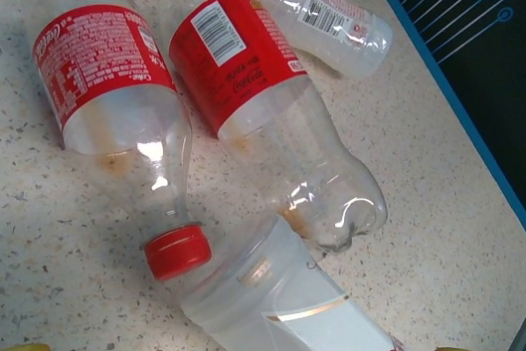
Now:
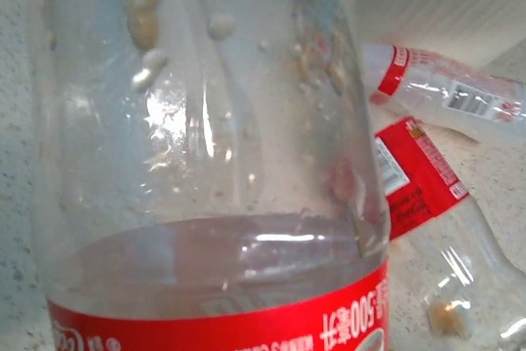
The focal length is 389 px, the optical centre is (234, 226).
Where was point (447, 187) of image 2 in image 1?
[285, 60]
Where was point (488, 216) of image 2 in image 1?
[343, 142]
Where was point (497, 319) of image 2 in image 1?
[334, 207]
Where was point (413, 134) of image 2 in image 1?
[253, 5]
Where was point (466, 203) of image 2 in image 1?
[304, 80]
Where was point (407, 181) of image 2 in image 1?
[243, 47]
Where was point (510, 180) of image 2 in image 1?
[365, 117]
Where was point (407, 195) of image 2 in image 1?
[242, 62]
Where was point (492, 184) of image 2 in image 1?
[348, 116]
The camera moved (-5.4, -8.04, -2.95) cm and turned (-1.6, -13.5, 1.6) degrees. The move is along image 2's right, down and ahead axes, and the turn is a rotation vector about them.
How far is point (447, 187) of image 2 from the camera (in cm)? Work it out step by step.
Same point in image 1: (285, 60)
Lens distortion: small
With the camera's turn undone = (285, 60) rotated by (1.6, 13.5, -1.6) degrees = (379, 34)
Disparity in y = 34 - 187 = -153 px
Pixels from centre = 34 - 226 = -192 px
Depth = (focal length · move down - pixels from centre · move ahead) / disparity = (389 · (-8.04) - (-192) · (-2.95)) / (-153) = (-3127.56 - 566.4) / (-153) = -3693.96 / (-153) = 24.1 cm
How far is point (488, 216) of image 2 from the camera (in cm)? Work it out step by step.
Same point in image 1: (343, 142)
Lens distortion: small
With the camera's turn undone = (343, 142) rotated by (1.6, 13.5, -1.6) degrees = (449, 117)
Disparity in y = 117 - 216 = -99 px
Pixels from centre = 117 - 226 = -109 px
Depth = (focal length · move down - pixels from centre · move ahead) / disparity = (389 · (-8.04) - (-109) · (-2.95)) / (-99) = (-3127.56 - 321.55) / (-99) = -3449.11 / (-99) = 34.8 cm
